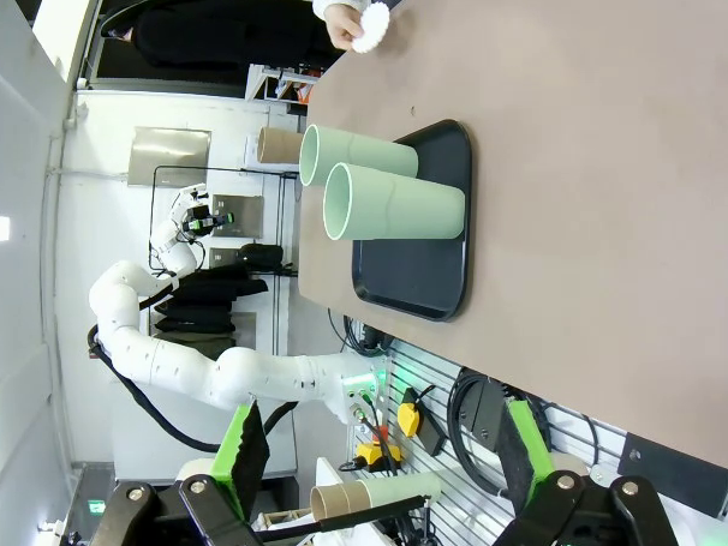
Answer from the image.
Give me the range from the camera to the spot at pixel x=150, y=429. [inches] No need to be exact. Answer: 150
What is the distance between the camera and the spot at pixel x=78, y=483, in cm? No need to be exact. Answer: 352
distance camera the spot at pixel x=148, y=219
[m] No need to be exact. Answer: 3.84
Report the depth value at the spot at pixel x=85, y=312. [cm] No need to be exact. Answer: 365
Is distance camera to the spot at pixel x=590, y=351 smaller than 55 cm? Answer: yes
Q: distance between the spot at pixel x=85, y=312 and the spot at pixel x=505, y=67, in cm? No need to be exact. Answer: 436
